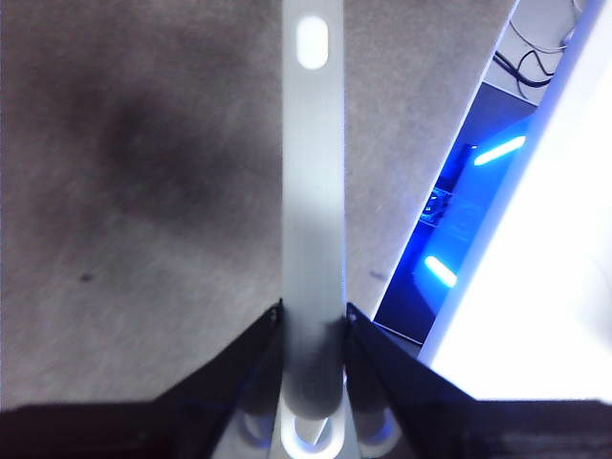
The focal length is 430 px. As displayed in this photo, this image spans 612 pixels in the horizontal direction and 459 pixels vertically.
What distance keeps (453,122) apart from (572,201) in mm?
78

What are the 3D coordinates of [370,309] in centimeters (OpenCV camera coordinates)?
(3.2, 4.4, 24.2)

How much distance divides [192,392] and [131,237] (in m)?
0.176

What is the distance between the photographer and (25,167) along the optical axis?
23.5 cm

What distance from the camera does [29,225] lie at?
23.7 centimetres

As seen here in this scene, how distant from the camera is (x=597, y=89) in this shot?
0.763 ft

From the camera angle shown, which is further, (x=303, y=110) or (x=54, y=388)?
(x=54, y=388)

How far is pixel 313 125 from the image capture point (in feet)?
0.370

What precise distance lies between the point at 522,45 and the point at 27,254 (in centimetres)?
103.0

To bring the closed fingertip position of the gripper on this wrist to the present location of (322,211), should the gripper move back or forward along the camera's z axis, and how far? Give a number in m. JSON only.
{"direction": "back", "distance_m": 0.019}

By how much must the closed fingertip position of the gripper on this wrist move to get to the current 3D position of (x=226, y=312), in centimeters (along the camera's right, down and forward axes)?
(-4.8, 1.9, 10.8)

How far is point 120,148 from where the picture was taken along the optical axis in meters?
0.234

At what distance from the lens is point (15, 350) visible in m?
0.242

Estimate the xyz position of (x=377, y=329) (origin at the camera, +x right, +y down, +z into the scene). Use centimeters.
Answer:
(1.6, 2.5, 11.1)

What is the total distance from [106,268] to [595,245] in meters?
0.269

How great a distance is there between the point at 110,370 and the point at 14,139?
0.136m

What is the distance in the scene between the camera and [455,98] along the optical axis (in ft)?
0.766

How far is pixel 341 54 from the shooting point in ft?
0.371

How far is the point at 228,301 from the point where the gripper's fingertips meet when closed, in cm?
11.9

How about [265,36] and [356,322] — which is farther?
[265,36]

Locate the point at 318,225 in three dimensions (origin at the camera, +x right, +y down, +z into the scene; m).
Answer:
(0.002, -0.001, 0.114)

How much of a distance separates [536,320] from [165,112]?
233mm

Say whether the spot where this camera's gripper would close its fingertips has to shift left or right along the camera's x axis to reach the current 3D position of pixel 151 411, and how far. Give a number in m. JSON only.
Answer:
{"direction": "left", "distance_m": 0.021}

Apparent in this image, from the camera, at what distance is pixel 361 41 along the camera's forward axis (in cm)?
23.2
